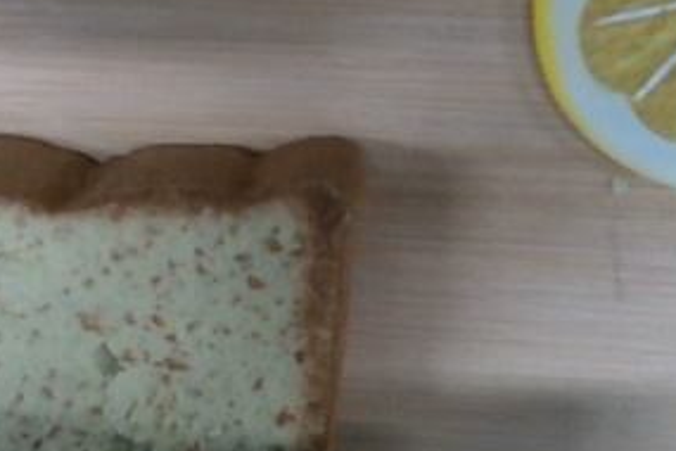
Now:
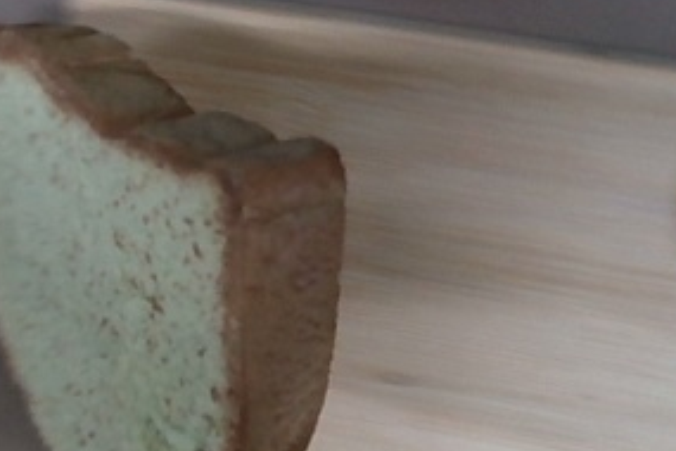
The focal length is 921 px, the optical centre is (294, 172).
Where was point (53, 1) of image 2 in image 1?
out of view
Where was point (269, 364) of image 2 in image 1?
moved
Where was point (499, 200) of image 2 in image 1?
[204, 56]
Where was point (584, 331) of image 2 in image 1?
[395, 277]
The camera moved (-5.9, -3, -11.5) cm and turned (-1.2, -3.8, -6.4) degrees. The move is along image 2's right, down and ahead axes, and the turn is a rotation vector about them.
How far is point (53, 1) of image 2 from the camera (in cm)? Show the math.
Same point in image 1: out of view, so can't triangulate
Estimated depth ≈ 27.1 cm
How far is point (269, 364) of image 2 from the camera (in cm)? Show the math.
Same point in image 1: it moved, so can't triangulate
Estimated depth ≈ 14.7 cm
